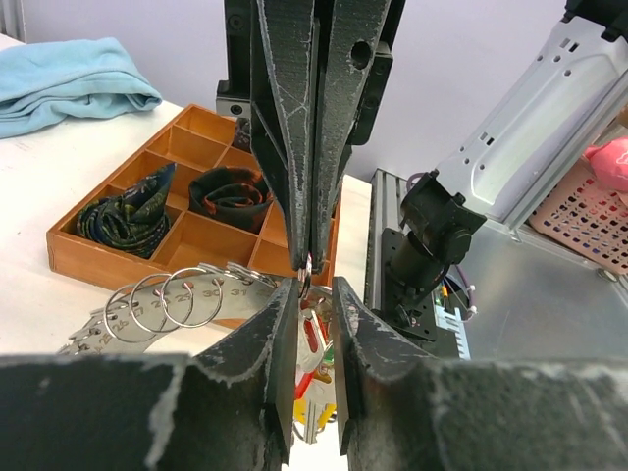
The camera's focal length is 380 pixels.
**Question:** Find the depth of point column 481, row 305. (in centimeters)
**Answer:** ~54.5 cm

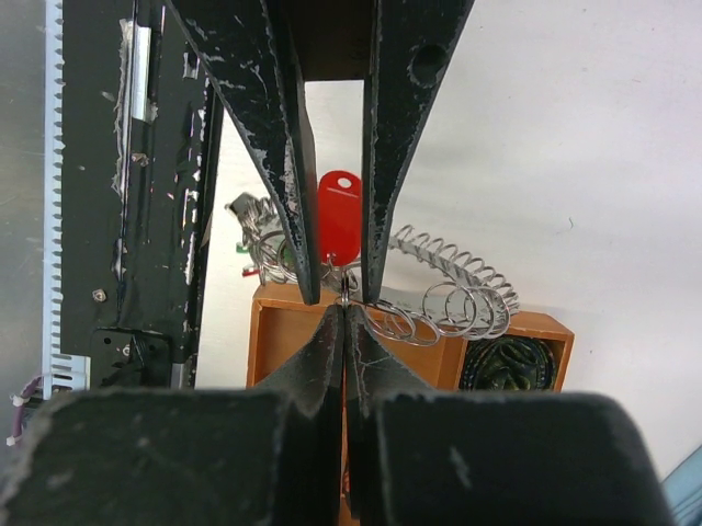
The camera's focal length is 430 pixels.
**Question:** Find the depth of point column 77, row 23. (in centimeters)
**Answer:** ~32.5 cm

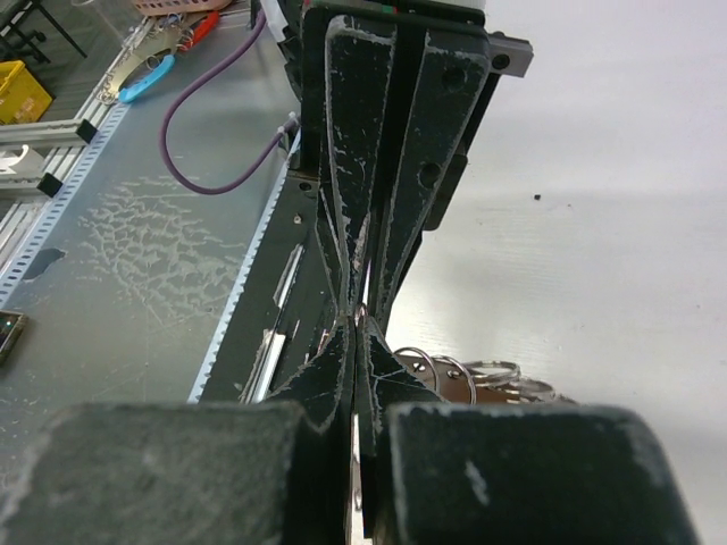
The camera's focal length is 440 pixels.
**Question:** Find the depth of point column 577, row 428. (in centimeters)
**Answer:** ~3.3 cm

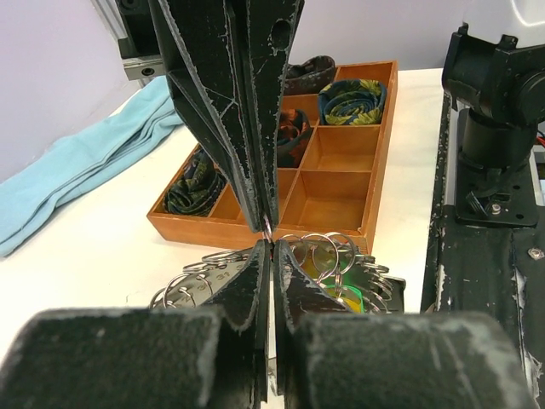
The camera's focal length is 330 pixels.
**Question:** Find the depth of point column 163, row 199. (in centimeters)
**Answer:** ~40.7 cm

